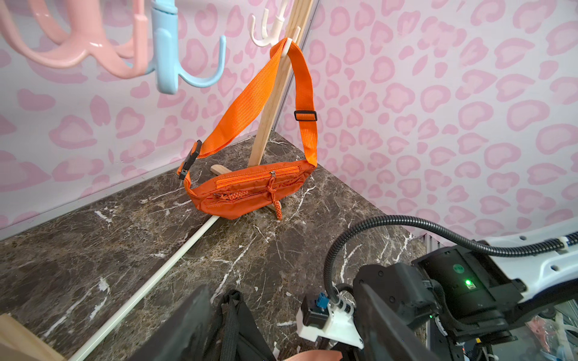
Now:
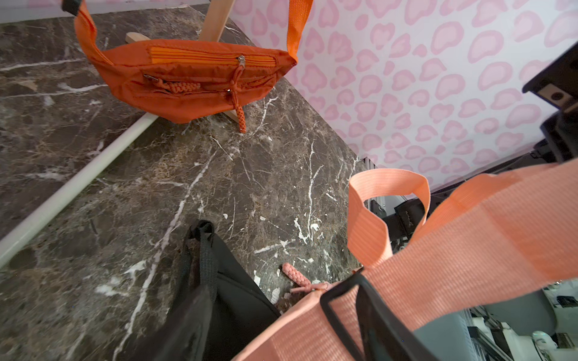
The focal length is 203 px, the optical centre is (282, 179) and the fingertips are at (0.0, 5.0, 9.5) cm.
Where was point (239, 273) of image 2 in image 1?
[258, 339]
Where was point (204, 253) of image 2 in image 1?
[230, 316]
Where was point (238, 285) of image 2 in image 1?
[255, 350]
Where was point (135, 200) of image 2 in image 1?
[197, 272]
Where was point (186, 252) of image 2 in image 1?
[219, 313]
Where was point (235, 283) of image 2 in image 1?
[253, 348]
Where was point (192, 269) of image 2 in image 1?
[222, 328]
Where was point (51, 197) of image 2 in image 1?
[160, 268]
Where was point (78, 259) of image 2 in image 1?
[161, 308]
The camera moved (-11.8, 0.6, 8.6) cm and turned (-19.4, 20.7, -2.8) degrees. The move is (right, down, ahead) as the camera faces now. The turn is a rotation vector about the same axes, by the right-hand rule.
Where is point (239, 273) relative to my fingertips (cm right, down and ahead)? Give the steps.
Match in image 1: (258, 339)
Lens distortion: small
Corrected for the turn = (258, 339) rotated by (19.4, -20.7, 2.8) degrees = (182, 256)
Parallax in x = 182 - 239 = -57 px
Pixels from centre = 182 - 282 = -100 px
Depth = (focal length · move right - pixels from centre · move ahead) / parallax = (203 · (-11.8) - (-100) · 8.6) / (-57) = (-2395.4 - (-860)) / (-57) = -1535.4 / (-57) = 26.9 cm
Right of the camera ≈ -5.7 cm
Down from the camera ≈ 11.7 cm
From the fingertips = (right, down, depth) - fingertips = (-5.7, 11.7, 26.9) - (0.0, 5.0, 9.5) = (-5.7, 6.7, 17.4) cm
If I closed now, would that point be between the fingertips? no
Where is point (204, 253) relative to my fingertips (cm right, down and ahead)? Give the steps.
Match in image 1: (230, 316)
Lens distortion: small
Corrected for the turn = (230, 316) rotated by (19.4, -20.7, 2.8) degrees = (150, 241)
Parallax in x = 150 - 204 = -54 px
Pixels from centre = 150 - 282 = -132 px
Depth = (focal length · move right - pixels from centre · move ahead) / parallax = (203 · (-11.8) - (-132) · 8.6) / (-54) = (-2395.4 - (-1135.2)) / (-54) = -1260.2 / (-54) = 23.3 cm
Right of the camera ≈ -8.9 cm
Down from the camera ≈ 7.9 cm
From the fingertips = (right, down, depth) - fingertips = (-8.9, 7.9, 23.3) - (0.0, 5.0, 9.5) = (-8.9, 2.9, 13.8) cm
If I closed now, would that point be between the fingertips? no
